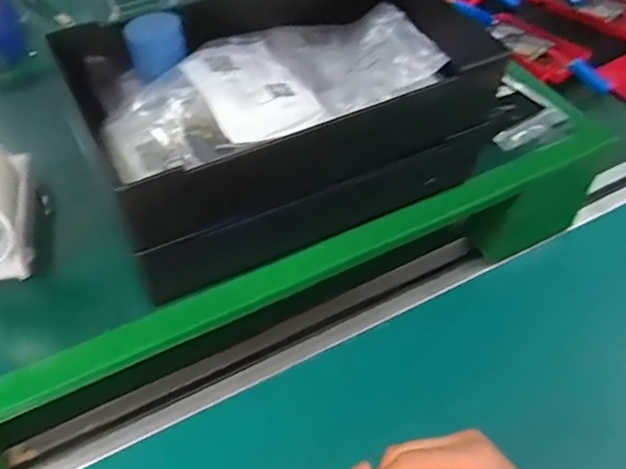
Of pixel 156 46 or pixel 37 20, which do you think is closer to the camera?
pixel 156 46

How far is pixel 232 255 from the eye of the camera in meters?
0.426

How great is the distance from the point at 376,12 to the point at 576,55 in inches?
14.28

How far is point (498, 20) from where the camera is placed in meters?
0.786

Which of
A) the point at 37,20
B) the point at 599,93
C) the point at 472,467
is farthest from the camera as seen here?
the point at 599,93

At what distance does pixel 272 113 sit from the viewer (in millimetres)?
392

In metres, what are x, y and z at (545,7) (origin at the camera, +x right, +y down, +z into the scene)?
(0.276, -0.272, 0.809)

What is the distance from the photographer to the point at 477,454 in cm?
35.8

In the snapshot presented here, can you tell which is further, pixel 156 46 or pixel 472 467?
pixel 156 46

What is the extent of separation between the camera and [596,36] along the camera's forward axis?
77.2 cm

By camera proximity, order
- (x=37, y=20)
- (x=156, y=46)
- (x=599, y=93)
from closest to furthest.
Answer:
1. (x=156, y=46)
2. (x=37, y=20)
3. (x=599, y=93)

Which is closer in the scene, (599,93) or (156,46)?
(156,46)

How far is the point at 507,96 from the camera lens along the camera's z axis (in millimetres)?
552

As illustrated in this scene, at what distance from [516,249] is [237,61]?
32.3cm

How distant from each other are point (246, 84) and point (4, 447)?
1.007ft

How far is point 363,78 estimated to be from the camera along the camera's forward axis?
0.400m

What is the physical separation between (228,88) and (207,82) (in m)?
0.014

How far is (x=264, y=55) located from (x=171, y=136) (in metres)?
0.105

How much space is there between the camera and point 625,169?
2.075ft

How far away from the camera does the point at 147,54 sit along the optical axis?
422 mm

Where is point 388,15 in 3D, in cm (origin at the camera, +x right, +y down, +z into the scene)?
(4.8, -14.4, 43.4)

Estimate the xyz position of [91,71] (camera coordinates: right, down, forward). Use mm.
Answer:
(-151, -110, 428)

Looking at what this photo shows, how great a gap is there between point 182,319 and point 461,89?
25.1cm
